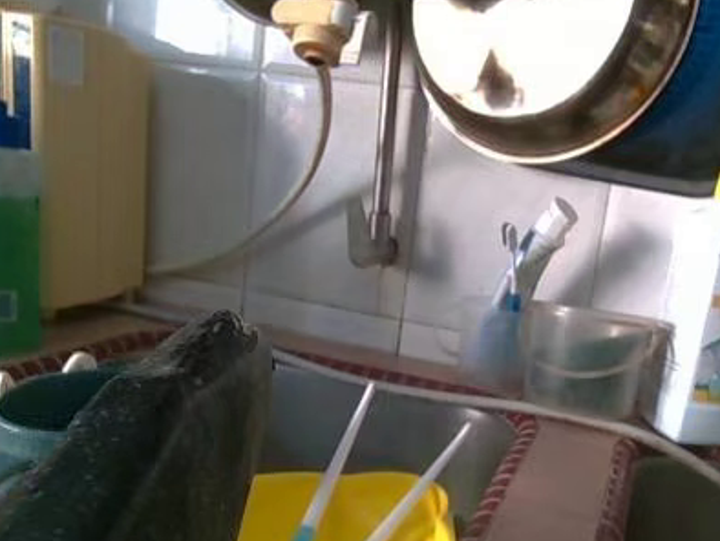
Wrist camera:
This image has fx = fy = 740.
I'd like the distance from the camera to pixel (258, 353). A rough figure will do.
0.10 m
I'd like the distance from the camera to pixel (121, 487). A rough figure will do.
0.06 m
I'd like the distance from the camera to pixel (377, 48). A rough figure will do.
0.75 m
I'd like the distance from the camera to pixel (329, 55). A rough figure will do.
0.56 m
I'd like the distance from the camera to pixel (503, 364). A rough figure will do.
0.67 m
